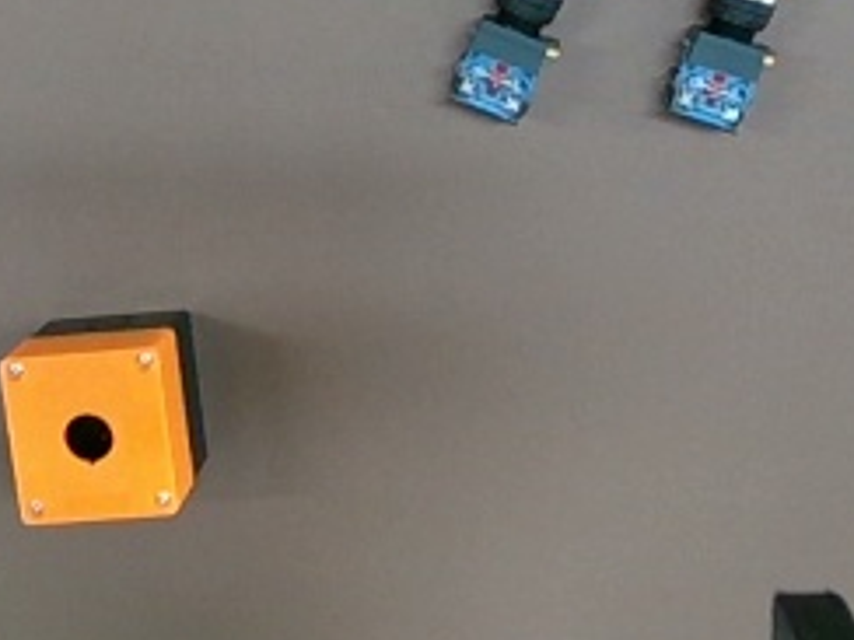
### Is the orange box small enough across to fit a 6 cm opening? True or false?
False.

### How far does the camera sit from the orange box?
~59.3 cm.

